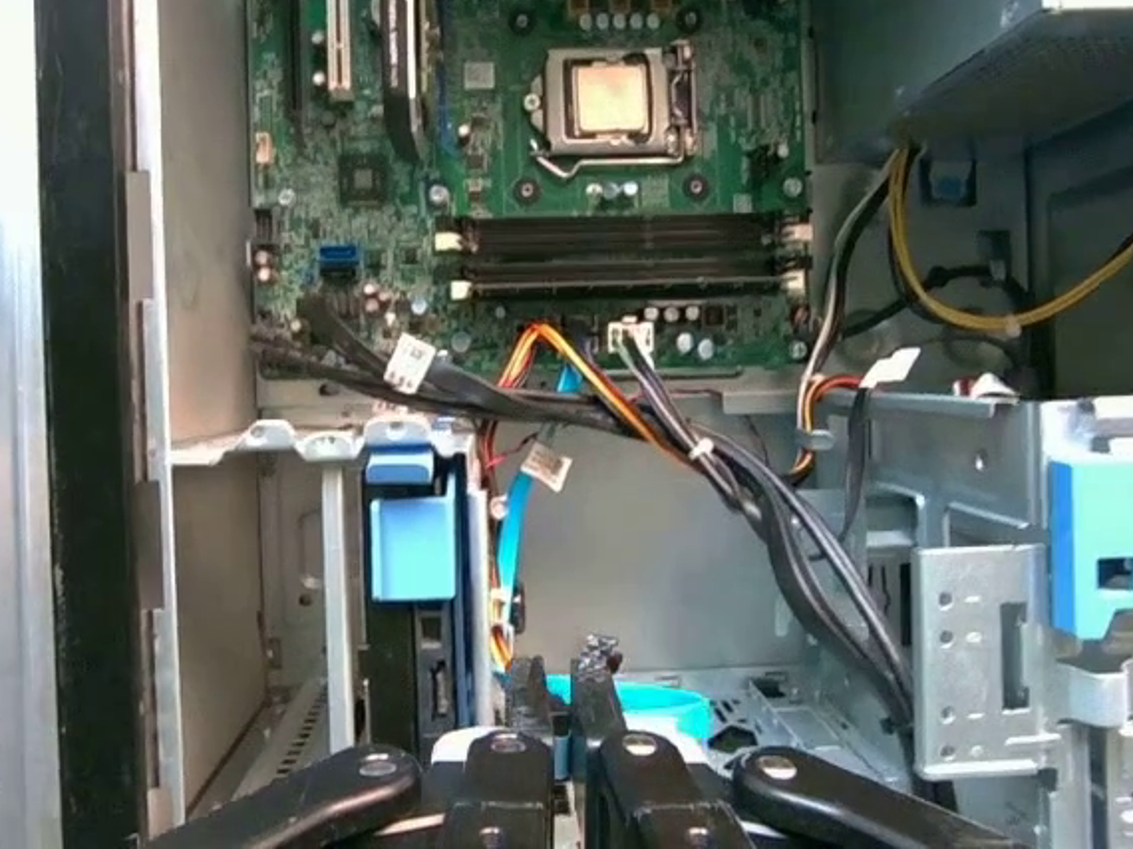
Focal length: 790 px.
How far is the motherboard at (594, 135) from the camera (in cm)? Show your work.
True size ≈ 24.3 cm
Edges: (253, 135), (804, 135)
Size in the image = 804 - 253 = 551 px
Depth = focal length * true size / size in the image = 790 * 24.3 / 551 = 34.8 cm
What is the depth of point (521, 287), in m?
0.314
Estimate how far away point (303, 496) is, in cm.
35.7
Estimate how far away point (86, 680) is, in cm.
18.5
